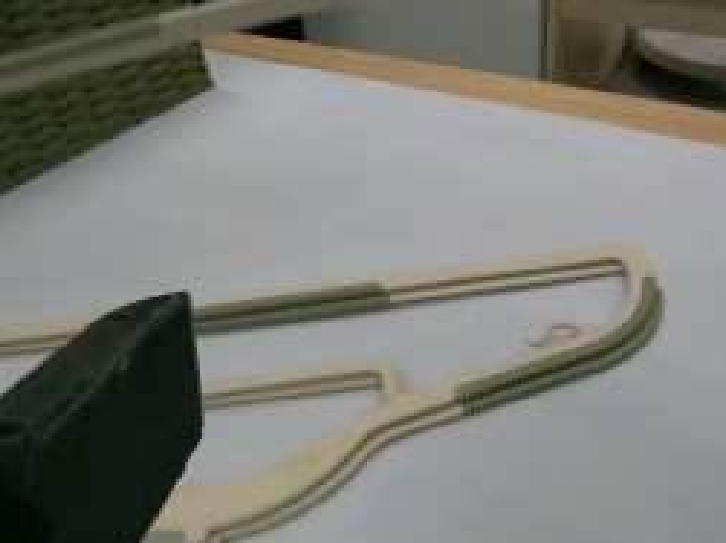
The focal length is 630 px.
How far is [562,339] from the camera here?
0.927 feet

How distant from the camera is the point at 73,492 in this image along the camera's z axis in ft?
0.213

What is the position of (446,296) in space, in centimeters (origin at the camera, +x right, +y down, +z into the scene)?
(4.3, 1.2, 31.6)

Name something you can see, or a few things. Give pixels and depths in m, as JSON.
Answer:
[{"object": "basket", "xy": [4, 145], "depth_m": 0.456}]

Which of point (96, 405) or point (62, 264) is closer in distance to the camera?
point (96, 405)

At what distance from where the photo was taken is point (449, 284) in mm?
320

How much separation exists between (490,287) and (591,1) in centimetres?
132.7

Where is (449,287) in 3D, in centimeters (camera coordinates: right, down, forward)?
(4.5, 0.8, 32.0)

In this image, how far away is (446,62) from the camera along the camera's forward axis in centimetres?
168.6

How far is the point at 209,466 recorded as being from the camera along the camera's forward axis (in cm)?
25.8

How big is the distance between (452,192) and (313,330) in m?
0.137

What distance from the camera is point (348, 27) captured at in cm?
183.0

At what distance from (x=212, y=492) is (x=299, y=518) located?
0.037 meters

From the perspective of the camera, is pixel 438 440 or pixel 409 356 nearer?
pixel 438 440

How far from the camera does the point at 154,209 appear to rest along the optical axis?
423 mm

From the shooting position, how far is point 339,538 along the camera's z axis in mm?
225

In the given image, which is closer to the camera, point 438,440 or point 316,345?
point 438,440

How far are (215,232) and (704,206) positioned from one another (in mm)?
289
